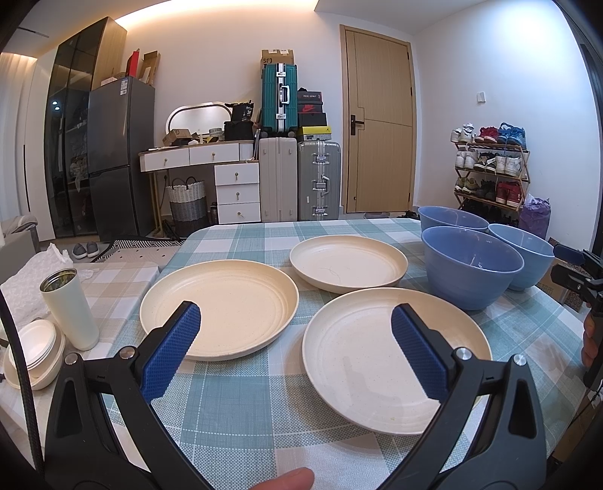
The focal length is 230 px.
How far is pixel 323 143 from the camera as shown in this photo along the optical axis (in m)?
2.198

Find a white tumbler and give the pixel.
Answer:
(69, 308)

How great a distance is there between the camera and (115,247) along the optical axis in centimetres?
198.7

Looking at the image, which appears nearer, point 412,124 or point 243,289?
point 243,289

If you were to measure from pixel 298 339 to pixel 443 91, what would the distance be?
3362 millimetres

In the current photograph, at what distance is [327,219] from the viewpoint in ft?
8.128

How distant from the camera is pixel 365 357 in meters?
0.237

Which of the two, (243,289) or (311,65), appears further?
(311,65)

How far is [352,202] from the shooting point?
3.108 meters

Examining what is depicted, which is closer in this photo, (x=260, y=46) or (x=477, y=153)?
(x=477, y=153)

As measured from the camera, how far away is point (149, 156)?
1.952 metres

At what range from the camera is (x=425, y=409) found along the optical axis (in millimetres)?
149

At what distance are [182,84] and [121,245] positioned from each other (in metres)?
1.986

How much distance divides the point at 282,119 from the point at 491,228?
7.089 ft

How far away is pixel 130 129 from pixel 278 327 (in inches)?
97.61

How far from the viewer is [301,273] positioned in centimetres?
40.8

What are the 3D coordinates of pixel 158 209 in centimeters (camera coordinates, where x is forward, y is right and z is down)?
(246.3, -165.4, -31.0)

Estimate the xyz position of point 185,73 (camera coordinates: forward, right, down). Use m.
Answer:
(2.044, -1.289, -1.924)
